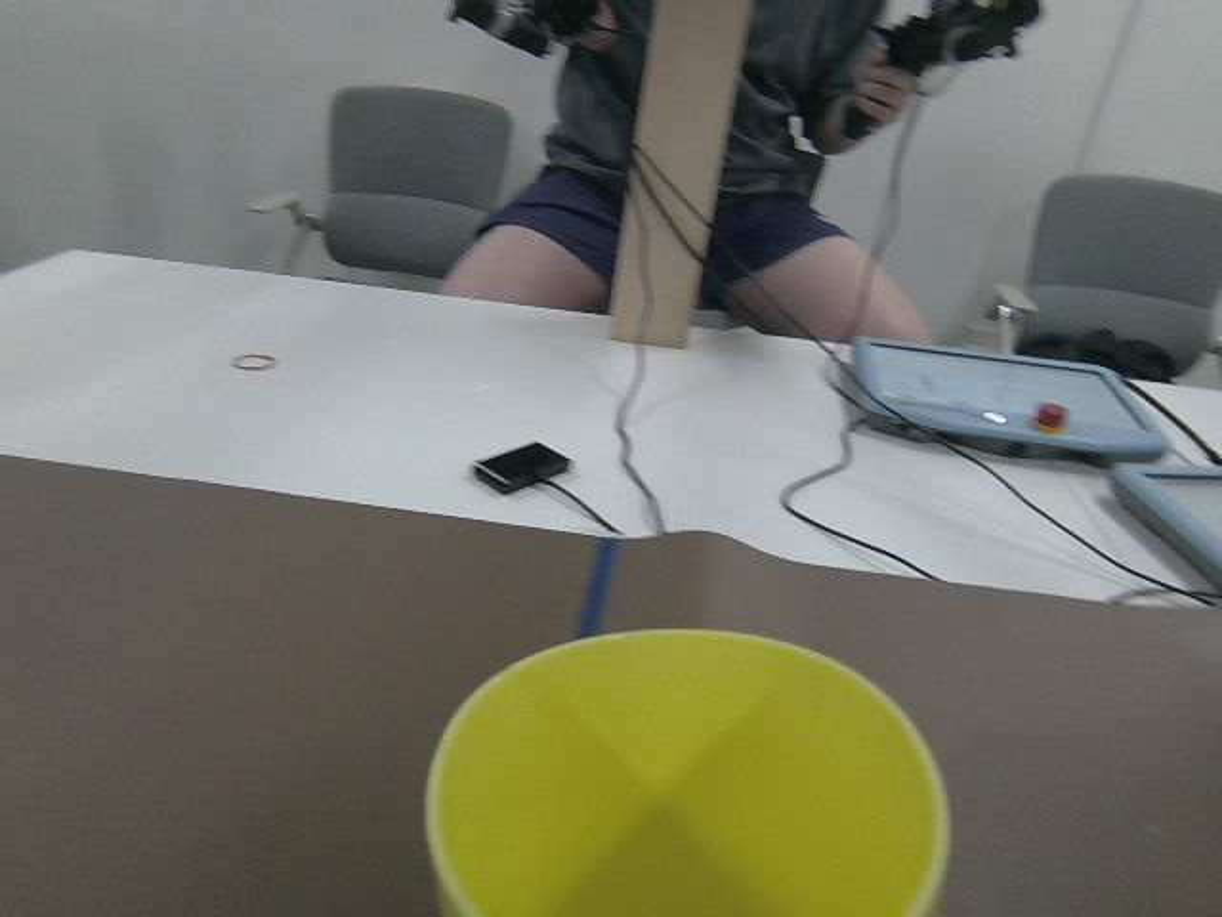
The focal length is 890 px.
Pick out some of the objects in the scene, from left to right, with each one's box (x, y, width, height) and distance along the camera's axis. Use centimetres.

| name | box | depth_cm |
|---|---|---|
| small black box | [474, 441, 97, 54] | 69.2 |
| wooden board | [611, 0, 143, 348] | 84.2 |
| red button | [1033, 403, 36, 31] | 79.4 |

